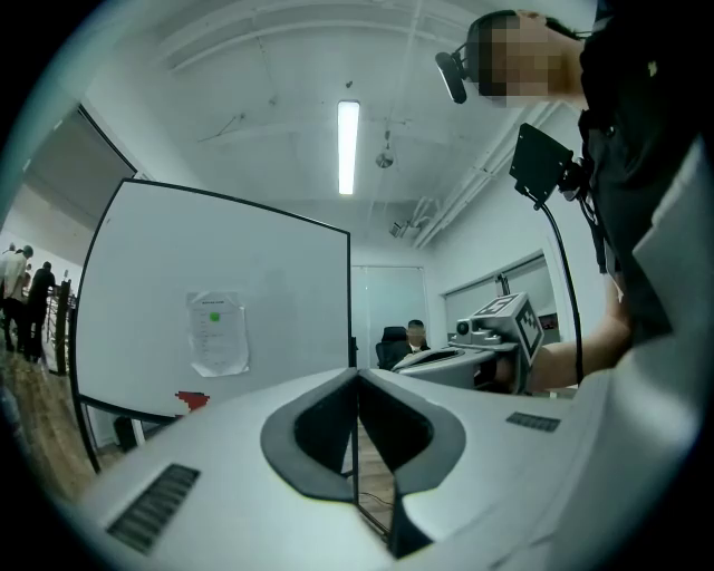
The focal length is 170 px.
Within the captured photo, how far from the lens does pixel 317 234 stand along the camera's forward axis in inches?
31.28

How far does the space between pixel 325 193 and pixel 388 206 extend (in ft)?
4.215

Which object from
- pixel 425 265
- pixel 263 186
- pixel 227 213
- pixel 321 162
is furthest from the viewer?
pixel 425 265

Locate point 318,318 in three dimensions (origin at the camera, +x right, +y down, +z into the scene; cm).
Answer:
(-16.0, 14.7, 70.2)

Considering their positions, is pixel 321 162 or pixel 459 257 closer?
pixel 321 162

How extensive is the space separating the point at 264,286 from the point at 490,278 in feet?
9.014

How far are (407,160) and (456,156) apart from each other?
2.576ft

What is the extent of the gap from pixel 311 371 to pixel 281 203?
3636 mm

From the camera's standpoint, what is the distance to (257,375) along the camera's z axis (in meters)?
0.503

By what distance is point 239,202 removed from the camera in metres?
0.593

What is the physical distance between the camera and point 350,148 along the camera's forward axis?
1.461 meters

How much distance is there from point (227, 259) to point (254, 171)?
2886mm

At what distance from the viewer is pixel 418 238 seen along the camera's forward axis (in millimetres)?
3294

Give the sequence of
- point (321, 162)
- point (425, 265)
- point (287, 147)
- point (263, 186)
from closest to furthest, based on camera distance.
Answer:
point (287, 147) < point (321, 162) < point (263, 186) < point (425, 265)

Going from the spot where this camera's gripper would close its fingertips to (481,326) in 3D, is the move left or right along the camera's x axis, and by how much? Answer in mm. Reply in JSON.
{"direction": "right", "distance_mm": 163}

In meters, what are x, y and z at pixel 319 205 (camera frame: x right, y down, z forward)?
(-0.783, -1.693, 3.388)

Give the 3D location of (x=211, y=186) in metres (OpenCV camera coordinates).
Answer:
(-2.752, -1.860, 2.346)

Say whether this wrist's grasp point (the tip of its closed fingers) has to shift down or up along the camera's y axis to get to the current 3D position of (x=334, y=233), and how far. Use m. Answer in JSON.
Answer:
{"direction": "up", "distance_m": 0.319}

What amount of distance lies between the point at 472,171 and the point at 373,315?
2.621 meters

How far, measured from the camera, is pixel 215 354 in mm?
439

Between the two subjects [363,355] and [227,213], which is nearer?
[227,213]

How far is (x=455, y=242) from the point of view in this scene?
9.185 feet

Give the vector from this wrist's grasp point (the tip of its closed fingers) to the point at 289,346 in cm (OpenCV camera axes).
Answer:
(-26.4, 18.6, 49.3)

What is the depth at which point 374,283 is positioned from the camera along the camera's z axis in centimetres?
316.6

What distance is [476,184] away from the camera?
5.680ft

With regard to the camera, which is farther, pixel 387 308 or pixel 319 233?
pixel 387 308

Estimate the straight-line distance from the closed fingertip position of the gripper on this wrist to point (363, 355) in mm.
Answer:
2853
